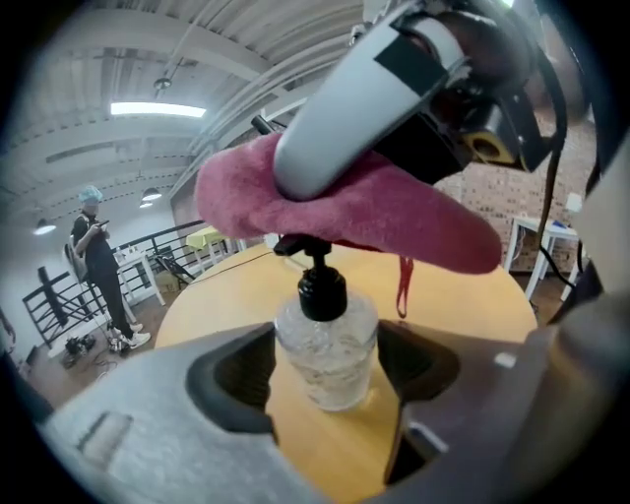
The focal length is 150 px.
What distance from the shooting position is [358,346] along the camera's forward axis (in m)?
0.077

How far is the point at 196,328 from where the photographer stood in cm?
20.6

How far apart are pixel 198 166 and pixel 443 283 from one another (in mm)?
4628

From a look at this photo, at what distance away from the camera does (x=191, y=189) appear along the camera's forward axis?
3083 millimetres

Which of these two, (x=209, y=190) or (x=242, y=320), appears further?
(x=242, y=320)

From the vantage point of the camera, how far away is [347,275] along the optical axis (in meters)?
0.340

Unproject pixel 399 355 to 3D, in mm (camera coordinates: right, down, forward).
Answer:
(42, 57, 65)

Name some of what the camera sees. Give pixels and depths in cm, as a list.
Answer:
- soap dispenser (325, 341): 7.7 cm
- round table (227, 286): 34.4 cm

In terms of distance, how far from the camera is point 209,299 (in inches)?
11.52

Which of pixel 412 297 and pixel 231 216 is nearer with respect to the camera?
pixel 231 216

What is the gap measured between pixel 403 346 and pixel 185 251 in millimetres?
4019

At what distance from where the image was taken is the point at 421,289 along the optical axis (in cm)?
24.6

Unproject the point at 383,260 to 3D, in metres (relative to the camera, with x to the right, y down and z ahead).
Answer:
(0.173, 0.029, 0.394)

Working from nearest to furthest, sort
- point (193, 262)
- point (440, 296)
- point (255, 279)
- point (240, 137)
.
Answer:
point (440, 296)
point (255, 279)
point (240, 137)
point (193, 262)

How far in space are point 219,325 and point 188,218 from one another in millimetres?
4936

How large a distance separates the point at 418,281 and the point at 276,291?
30.4cm

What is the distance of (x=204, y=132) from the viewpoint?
2020mm

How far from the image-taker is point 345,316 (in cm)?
8.3
